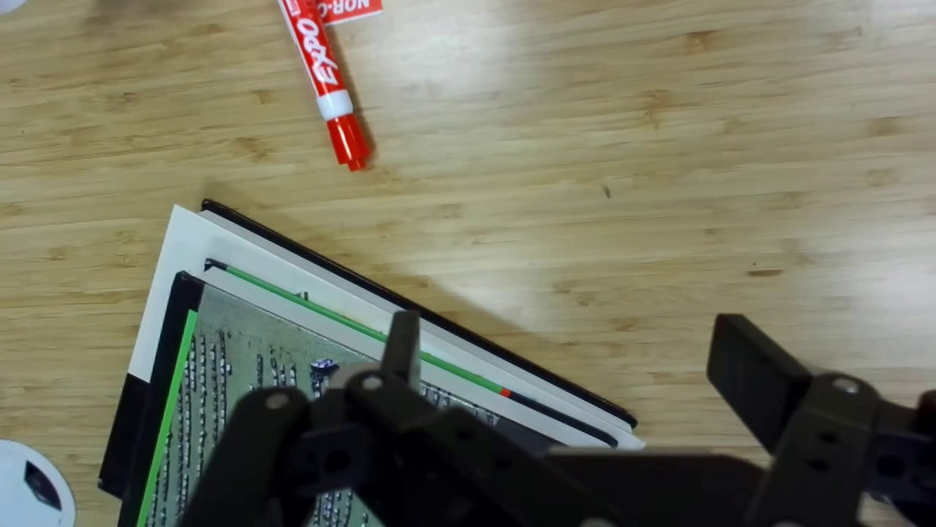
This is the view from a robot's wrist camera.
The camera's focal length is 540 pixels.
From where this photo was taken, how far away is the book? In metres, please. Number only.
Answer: 0.278
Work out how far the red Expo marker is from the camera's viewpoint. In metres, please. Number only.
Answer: 0.276
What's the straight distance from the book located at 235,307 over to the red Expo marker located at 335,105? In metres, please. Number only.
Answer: 0.116
